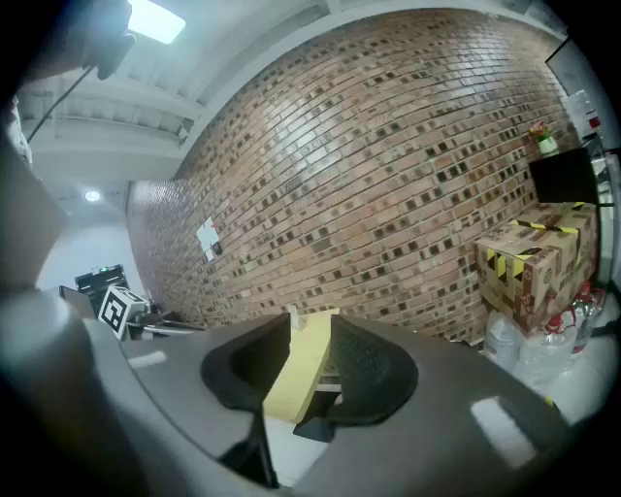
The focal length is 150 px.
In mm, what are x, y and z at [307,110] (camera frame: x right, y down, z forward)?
(-14, -739, 653)

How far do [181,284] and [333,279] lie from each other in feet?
6.72

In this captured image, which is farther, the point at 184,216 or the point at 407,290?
the point at 184,216

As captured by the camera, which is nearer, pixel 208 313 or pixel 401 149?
pixel 401 149

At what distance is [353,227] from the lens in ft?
2.29

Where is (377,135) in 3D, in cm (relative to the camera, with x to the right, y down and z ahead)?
(32.6, -51.1, 57.0)

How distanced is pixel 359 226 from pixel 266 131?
0.80m

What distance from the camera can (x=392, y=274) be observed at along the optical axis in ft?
2.19

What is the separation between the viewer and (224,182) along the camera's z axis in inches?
37.16

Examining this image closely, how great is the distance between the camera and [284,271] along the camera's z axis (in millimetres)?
891

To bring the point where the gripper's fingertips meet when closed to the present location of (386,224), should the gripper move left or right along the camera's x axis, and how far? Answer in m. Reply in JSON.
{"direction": "right", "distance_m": 0.370}

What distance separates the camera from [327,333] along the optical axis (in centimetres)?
61.4

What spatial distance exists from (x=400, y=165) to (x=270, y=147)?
71.7cm

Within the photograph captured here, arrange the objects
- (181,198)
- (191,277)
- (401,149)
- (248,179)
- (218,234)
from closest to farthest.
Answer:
(401,149)
(248,179)
(218,234)
(181,198)
(191,277)

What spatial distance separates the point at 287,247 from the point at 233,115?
1085 mm

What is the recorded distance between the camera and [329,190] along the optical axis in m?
0.71

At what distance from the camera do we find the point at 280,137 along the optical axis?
0.74m

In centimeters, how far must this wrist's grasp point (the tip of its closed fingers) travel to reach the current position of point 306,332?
72.2

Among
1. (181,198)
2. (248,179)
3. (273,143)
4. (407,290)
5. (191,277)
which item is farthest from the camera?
(191,277)

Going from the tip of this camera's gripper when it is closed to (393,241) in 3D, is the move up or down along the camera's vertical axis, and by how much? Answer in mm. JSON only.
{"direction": "up", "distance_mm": 59}

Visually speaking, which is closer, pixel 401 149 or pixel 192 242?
pixel 401 149

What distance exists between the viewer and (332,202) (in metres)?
0.71

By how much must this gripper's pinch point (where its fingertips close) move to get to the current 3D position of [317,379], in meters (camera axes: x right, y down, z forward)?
(0.035, 0.421, 0.292)

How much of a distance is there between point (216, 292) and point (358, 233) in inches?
53.71

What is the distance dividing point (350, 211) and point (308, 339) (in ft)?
2.15

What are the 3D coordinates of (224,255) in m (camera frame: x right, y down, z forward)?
(-0.683, 0.108, 1.077)

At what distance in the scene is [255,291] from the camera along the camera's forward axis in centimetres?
102.4
